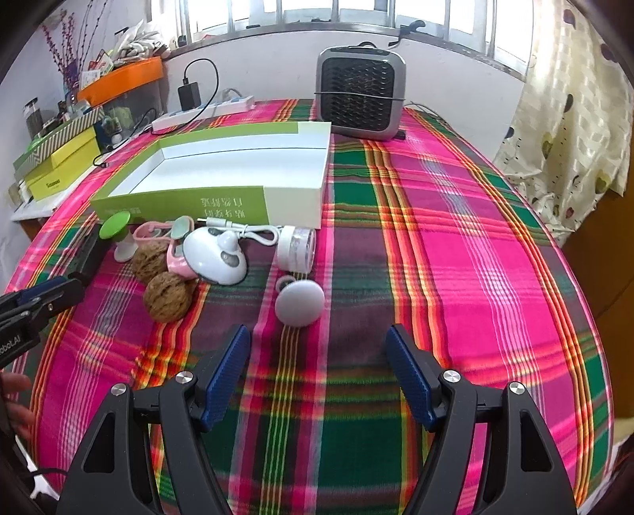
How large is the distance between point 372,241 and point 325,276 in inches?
1.76

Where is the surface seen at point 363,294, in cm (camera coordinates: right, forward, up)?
(2.8, 13.9, -1.7)

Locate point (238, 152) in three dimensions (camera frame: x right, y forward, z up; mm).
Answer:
(-93, 264, 138)

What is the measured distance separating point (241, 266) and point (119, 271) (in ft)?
0.377

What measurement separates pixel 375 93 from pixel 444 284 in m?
0.243

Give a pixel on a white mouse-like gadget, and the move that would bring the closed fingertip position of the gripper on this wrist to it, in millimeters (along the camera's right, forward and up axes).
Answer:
(214, 255), offset (-58, 1, 43)

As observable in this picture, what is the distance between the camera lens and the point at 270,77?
489mm

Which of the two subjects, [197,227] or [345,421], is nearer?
[345,421]

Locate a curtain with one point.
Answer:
[571, 130]

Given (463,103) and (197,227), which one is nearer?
(197,227)

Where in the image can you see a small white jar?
(297,247)

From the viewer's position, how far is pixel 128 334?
0.117 m

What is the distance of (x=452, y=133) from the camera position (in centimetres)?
37.3

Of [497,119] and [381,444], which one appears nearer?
[381,444]

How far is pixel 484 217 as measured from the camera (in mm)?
190

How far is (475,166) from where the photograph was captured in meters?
0.267

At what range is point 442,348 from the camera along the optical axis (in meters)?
0.114

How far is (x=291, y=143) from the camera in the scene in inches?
10.16

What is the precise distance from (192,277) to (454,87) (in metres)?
0.692

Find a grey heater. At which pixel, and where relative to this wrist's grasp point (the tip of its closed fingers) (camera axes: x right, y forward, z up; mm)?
(361,93), offset (56, 114, 250)

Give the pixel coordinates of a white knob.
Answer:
(298, 303)

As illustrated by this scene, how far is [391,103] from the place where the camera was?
24.0 cm
